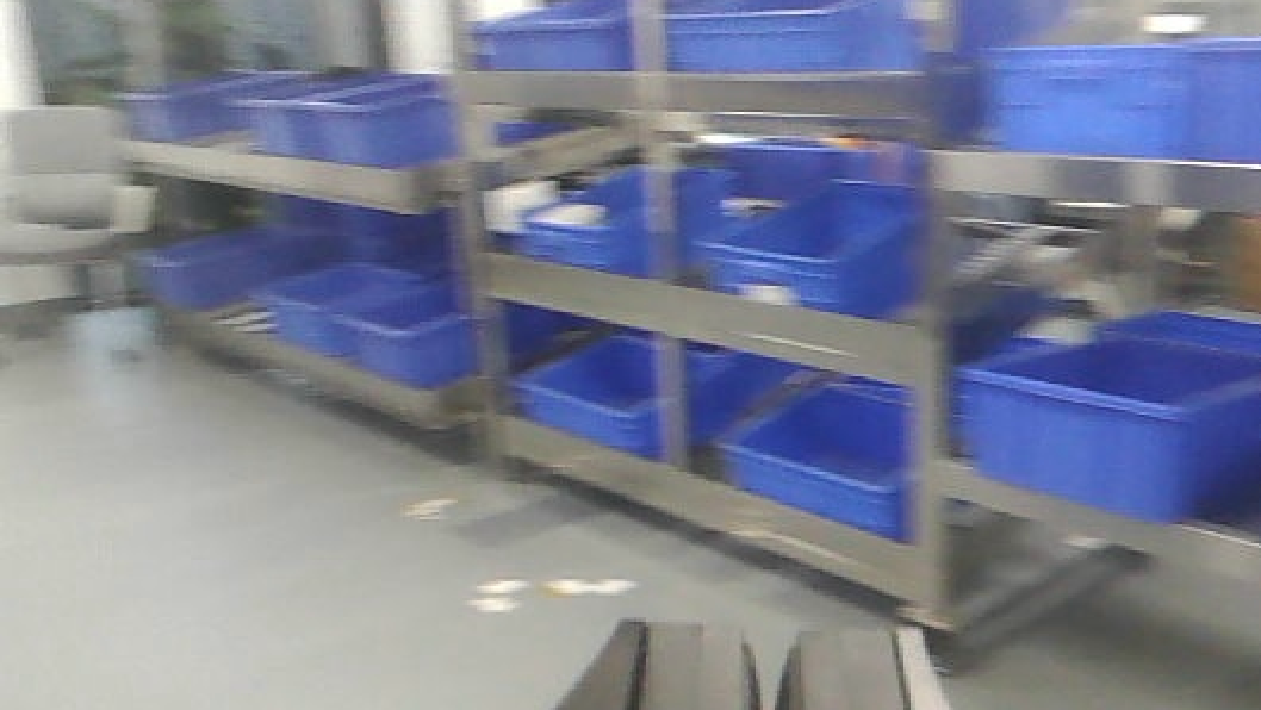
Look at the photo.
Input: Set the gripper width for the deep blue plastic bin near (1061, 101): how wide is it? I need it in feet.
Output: 0.5 feet.
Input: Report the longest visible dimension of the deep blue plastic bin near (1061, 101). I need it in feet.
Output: 0.9 feet.
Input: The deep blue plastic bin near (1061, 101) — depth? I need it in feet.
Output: 5.5 feet.
